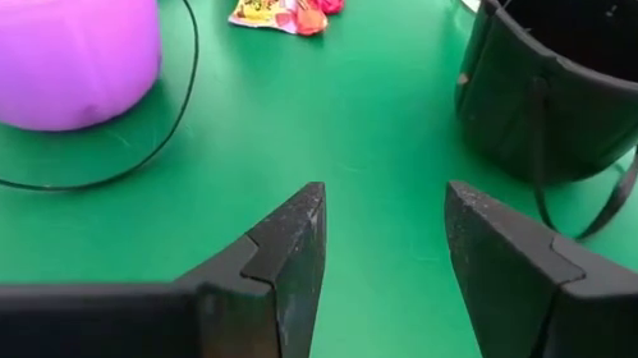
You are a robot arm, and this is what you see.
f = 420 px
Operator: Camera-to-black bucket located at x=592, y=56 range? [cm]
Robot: 39.8 centimetres.
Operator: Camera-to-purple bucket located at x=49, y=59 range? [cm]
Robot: 26.9 centimetres.
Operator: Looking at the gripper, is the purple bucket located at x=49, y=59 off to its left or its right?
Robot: Left.
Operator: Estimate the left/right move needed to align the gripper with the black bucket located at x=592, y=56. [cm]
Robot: 22.8 centimetres right.
